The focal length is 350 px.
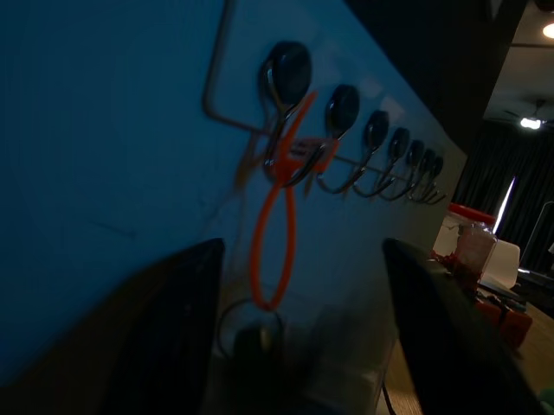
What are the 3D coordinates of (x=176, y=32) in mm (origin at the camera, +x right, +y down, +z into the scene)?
(-24, -42, 82)

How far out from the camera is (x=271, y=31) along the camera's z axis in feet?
0.335

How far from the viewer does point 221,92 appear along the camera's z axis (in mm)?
97

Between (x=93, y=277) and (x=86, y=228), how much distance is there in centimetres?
1.4

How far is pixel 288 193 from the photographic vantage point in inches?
5.24

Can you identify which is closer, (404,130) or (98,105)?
(98,105)

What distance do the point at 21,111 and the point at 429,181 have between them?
1.037 ft

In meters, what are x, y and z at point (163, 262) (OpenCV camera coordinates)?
(-0.033, 0.016, 0.101)

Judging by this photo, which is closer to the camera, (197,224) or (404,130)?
(197,224)

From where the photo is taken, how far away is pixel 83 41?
0.069m

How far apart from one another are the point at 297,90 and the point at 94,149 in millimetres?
64

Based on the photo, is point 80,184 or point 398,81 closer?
point 80,184

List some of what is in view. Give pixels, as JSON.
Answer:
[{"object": "key ring", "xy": [250, 332]}]

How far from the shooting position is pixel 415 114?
23.5cm

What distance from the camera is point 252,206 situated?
0.399 feet

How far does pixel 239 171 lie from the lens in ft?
0.368

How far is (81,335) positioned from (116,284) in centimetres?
1.5

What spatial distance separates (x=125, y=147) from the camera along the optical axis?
0.271 feet
